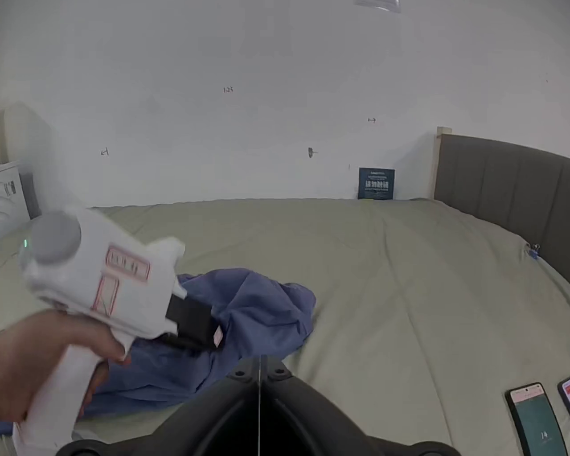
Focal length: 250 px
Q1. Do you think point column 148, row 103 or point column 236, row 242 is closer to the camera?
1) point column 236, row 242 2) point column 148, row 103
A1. 1)

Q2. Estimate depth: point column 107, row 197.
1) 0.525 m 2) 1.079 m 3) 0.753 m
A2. 2)

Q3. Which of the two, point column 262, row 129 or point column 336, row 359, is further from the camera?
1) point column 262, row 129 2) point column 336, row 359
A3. 1)

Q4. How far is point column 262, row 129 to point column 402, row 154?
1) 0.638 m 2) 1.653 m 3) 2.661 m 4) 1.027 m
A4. 1)

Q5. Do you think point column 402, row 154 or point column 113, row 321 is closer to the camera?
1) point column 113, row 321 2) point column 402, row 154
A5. 1)

